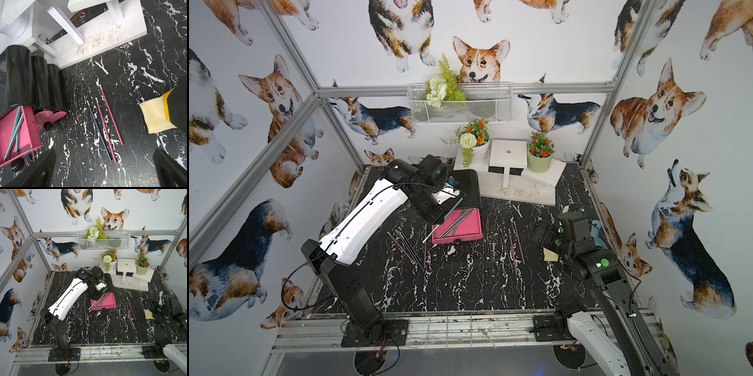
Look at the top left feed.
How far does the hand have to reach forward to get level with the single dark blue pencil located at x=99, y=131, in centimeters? 18.4 centimeters
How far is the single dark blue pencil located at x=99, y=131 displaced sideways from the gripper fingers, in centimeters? Left by 1.9 centimeters
